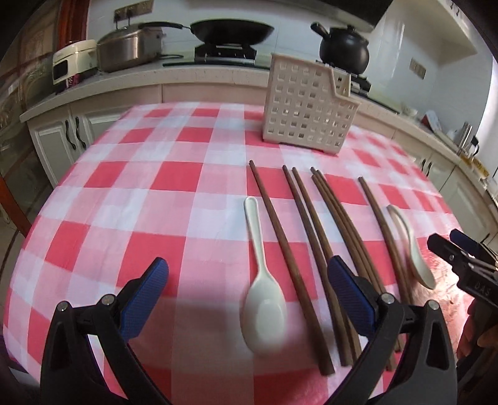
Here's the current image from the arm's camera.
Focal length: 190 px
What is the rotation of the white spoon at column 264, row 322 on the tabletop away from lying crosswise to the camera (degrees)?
About 90°
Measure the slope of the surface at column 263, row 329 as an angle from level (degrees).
About 14°
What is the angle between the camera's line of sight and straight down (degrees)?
About 45°
